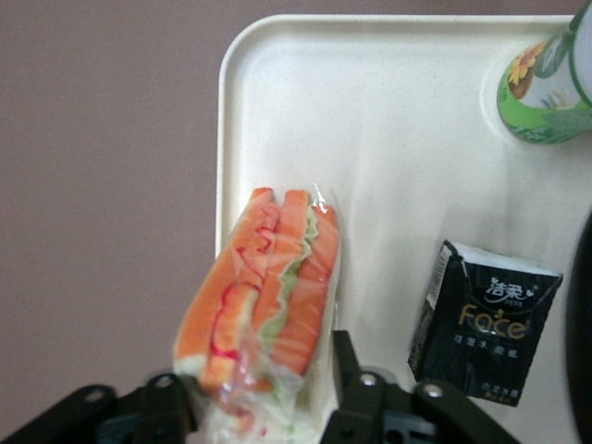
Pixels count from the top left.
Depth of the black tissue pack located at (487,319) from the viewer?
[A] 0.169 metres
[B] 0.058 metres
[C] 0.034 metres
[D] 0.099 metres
[A] 0.169 metres
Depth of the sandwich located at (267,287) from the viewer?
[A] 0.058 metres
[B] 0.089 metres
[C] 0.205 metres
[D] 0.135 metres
[D] 0.135 metres
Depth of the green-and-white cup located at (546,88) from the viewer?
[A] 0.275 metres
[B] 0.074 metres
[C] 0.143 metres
[C] 0.143 metres
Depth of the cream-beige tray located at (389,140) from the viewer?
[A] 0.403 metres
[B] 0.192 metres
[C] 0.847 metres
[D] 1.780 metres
[B] 0.192 metres
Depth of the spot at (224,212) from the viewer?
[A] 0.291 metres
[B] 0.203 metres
[B] 0.203 metres
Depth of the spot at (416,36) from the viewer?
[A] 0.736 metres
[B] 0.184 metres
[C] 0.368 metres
[B] 0.184 metres
